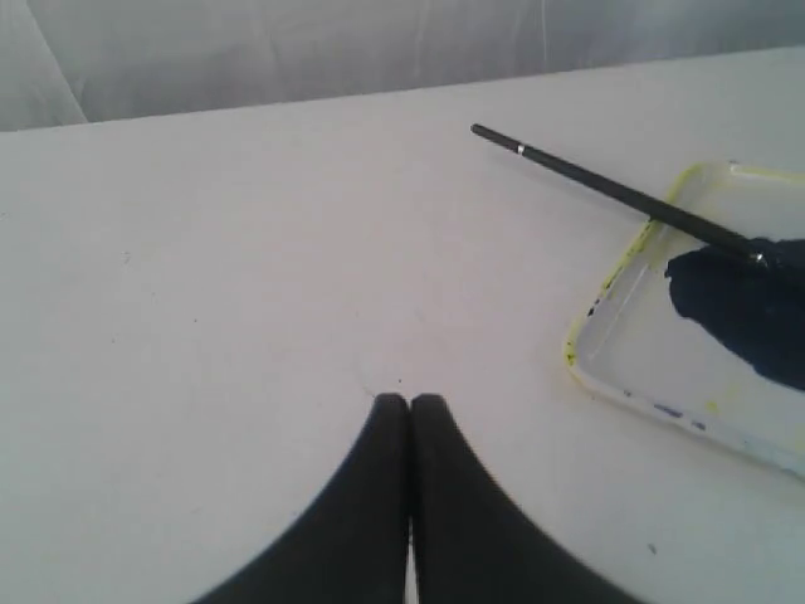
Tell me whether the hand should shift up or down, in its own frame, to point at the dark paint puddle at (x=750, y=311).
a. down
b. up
a
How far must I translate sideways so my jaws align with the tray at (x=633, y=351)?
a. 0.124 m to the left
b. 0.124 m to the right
b
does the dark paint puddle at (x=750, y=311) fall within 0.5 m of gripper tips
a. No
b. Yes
b
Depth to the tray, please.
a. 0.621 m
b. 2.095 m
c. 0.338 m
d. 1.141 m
c
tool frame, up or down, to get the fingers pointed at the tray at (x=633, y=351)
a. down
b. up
a
